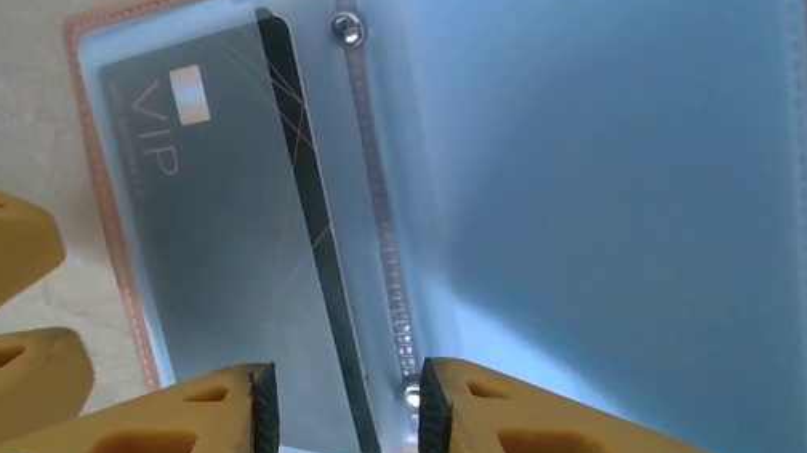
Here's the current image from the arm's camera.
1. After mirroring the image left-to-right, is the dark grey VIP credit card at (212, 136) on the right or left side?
right
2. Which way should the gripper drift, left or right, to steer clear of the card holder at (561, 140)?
left
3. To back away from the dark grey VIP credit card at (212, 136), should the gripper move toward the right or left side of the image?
right
